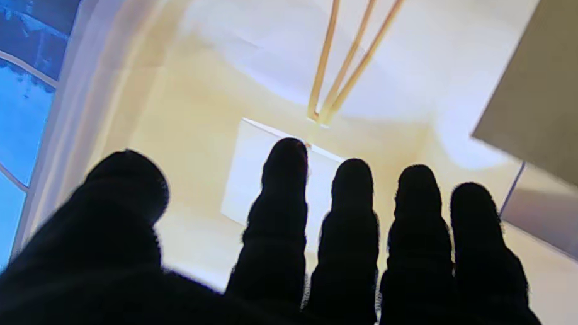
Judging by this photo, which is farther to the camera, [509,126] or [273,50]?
[273,50]

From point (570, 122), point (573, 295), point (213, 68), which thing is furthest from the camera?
point (213, 68)

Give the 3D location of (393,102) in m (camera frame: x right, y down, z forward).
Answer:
(0.170, -0.096, 0.536)

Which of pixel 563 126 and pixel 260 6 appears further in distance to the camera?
pixel 260 6

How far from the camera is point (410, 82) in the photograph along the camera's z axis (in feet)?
1.703

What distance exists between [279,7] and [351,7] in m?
0.122

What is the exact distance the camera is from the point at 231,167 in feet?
2.061

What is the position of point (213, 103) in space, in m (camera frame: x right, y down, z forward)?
(-0.132, -0.106, 0.627)

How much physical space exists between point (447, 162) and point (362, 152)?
136mm

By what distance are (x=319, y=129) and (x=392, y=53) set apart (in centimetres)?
17.1

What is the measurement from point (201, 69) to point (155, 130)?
14.0 centimetres

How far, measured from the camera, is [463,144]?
49.2cm

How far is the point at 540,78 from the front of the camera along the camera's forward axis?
6.87 inches

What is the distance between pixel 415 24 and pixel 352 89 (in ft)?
0.454

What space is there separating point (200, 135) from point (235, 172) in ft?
0.302

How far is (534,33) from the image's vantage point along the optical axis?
0.182 meters

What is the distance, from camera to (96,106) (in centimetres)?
59.0

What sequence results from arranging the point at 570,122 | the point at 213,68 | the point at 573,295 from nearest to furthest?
the point at 570,122
the point at 573,295
the point at 213,68

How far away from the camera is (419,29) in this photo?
49.6 centimetres

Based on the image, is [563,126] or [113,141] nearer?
[563,126]

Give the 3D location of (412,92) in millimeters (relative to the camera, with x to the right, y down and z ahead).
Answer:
(195, -110, 521)

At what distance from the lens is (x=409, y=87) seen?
521mm

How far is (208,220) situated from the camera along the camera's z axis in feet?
2.138
